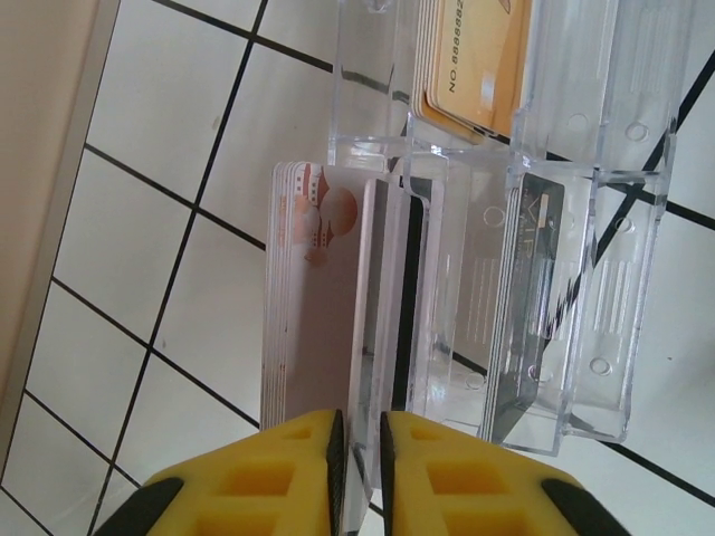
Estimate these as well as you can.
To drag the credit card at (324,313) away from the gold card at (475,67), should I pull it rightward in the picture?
no
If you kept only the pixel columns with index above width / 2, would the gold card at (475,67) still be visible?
yes
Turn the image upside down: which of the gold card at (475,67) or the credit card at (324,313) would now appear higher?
the credit card
